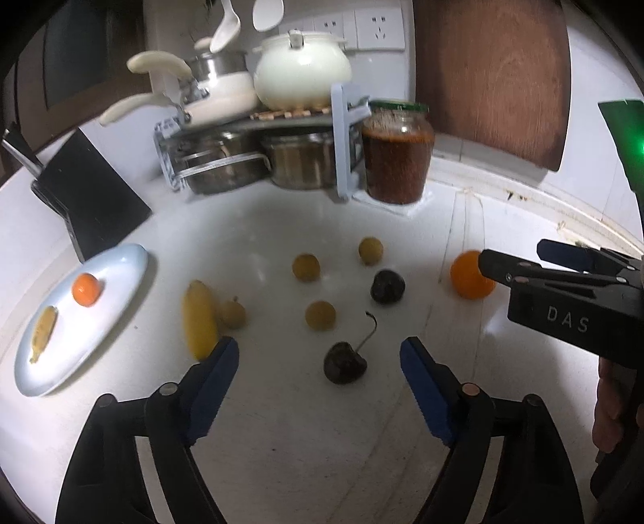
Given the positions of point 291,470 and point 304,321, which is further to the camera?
point 304,321

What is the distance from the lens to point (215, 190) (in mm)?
421

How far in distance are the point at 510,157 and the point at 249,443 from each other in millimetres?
524

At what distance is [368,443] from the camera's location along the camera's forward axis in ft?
0.418

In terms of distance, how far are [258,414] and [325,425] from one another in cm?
4.7

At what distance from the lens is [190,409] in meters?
0.061

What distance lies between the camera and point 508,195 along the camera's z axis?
33.4 centimetres

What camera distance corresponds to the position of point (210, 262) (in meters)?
0.274

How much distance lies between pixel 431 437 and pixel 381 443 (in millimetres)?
34

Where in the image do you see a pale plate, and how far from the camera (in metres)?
(117, 265), 0.277 metres

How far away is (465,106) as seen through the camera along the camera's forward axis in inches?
10.66

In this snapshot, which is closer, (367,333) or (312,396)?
(312,396)

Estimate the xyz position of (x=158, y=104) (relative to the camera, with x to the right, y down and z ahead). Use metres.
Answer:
(-0.270, -0.284, 0.276)

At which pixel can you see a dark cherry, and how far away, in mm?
[344, 361], 153 mm

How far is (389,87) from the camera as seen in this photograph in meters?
0.336

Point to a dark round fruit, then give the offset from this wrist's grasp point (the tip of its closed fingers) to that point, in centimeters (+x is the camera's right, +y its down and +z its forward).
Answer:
(387, 285), offset (5.7, -2.4, 6.8)

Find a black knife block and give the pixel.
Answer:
(90, 198)

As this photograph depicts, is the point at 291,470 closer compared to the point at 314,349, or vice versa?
the point at 291,470

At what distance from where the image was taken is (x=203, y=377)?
0.075m

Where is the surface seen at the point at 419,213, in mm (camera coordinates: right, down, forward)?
(140, -84, 319)

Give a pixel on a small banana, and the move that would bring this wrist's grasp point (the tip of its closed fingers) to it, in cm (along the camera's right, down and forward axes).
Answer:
[198, 318], offset (-9.9, 0.2, 5.3)

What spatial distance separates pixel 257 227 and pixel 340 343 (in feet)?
0.697
